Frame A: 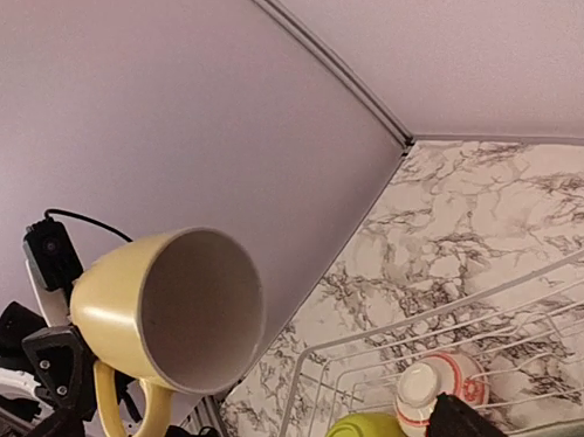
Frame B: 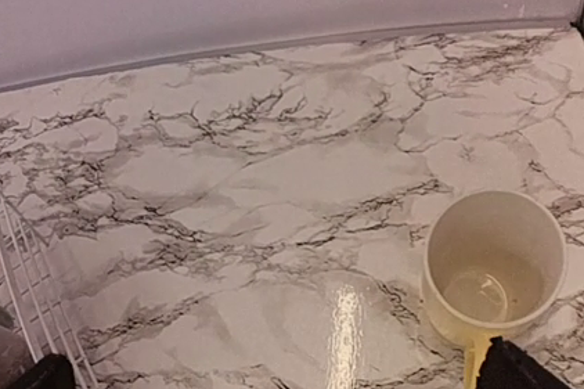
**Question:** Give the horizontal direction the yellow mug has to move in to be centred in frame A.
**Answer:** Right

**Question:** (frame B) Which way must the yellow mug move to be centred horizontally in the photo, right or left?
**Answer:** Left

